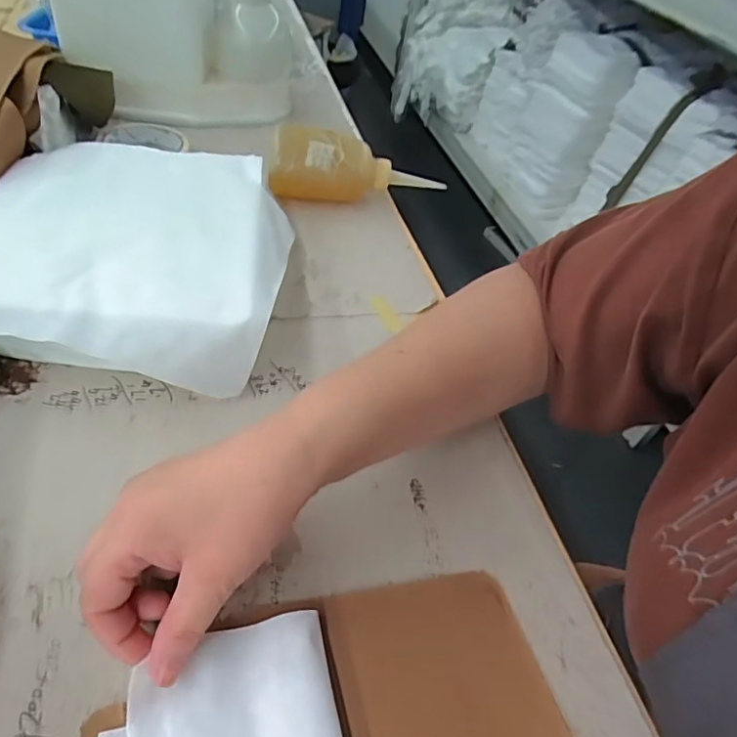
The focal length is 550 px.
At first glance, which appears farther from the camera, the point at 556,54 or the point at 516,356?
the point at 556,54

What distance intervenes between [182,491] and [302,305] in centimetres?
24.6

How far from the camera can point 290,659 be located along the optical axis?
0.811 ft

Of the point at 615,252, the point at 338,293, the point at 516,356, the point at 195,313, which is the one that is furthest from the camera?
the point at 338,293

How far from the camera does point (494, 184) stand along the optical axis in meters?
1.995

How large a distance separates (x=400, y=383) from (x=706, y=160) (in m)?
1.356

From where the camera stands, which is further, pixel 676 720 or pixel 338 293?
pixel 338 293

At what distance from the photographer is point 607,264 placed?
287mm

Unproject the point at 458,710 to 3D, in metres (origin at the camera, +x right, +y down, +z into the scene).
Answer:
(0.043, 0.164, 0.256)

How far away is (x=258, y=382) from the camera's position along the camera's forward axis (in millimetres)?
384

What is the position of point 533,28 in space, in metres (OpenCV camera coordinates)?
(0.591, -1.233, 2.146)

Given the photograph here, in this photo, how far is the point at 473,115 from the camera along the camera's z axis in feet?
7.336

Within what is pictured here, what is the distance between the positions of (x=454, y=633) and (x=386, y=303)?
0.884ft

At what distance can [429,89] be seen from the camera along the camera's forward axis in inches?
88.86

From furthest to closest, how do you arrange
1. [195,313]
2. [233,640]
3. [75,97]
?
1. [75,97]
2. [195,313]
3. [233,640]

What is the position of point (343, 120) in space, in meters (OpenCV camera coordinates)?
(-0.035, -0.318, 0.732)

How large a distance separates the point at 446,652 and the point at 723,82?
6.135 feet

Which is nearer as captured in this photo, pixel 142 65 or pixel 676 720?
pixel 676 720

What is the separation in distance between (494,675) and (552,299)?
0.205 m

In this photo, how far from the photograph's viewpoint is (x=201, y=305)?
0.361 metres

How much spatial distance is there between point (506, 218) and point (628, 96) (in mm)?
499

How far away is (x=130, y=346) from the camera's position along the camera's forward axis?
33.7cm

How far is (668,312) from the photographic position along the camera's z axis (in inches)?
9.67
